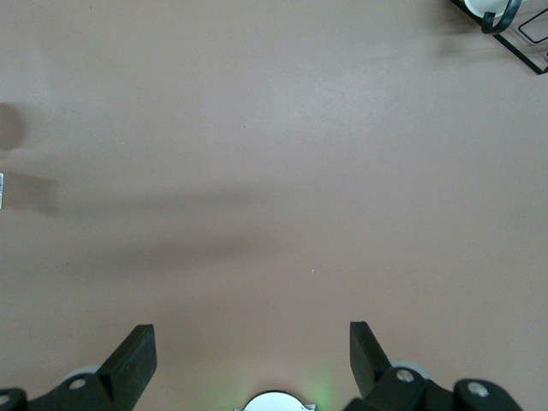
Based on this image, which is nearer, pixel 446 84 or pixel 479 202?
pixel 446 84

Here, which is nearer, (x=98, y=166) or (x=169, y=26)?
(x=169, y=26)

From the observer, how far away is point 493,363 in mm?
723

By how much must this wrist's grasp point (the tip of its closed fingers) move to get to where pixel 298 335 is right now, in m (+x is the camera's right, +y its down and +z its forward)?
(0.058, 0.215, 0.544)

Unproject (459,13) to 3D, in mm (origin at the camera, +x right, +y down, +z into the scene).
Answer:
(321, -339, 575)

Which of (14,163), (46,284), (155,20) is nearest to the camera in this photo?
(155,20)

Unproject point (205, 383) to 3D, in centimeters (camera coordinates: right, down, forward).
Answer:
(-15.6, 39.3, 73.2)

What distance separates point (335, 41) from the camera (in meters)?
0.585

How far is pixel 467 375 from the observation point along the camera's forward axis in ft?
2.393

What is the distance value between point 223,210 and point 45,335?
480 millimetres

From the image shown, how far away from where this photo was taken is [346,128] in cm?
61.7

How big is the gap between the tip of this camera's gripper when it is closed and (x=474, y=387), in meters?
0.097

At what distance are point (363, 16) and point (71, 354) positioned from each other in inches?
35.49

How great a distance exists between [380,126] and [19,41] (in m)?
0.665

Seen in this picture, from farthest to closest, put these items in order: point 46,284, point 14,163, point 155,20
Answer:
point 46,284
point 14,163
point 155,20

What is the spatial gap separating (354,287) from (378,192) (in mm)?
203

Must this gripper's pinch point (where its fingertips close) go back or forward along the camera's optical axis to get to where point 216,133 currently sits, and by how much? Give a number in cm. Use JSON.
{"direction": "forward", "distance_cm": 45.5}

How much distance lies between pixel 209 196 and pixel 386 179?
344 mm

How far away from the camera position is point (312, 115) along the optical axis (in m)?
0.612

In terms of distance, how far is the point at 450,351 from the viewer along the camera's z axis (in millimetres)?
716

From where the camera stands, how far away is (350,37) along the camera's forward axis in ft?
1.914

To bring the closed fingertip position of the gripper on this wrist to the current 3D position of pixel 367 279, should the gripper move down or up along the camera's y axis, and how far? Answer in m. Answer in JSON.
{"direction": "down", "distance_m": 0.090}

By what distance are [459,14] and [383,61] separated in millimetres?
151

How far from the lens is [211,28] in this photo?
0.580 m

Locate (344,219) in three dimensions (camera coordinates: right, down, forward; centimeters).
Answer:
(13.5, 2.5, 65.4)

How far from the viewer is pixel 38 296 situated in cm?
68.8

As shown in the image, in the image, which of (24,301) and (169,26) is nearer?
(169,26)
